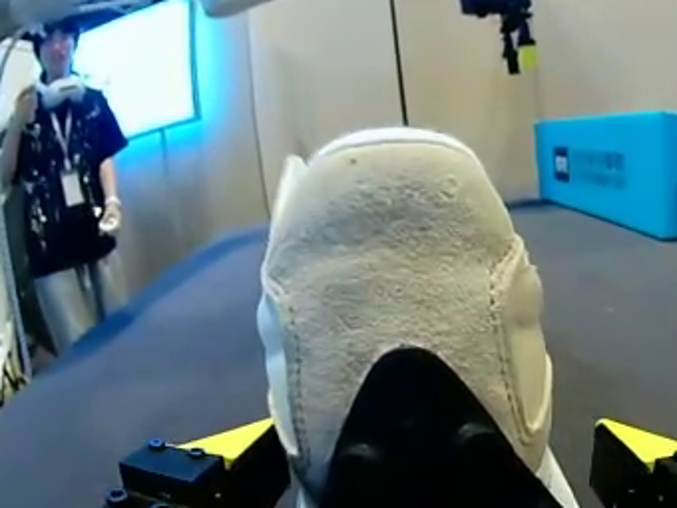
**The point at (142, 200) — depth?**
197.6 cm.

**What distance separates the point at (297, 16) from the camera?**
170.5 cm.

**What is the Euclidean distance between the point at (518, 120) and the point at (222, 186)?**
144.1 cm.

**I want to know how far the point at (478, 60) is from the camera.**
160.3 cm.

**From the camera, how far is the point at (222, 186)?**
202.2 cm.

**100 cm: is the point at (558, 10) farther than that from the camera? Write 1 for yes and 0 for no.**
1

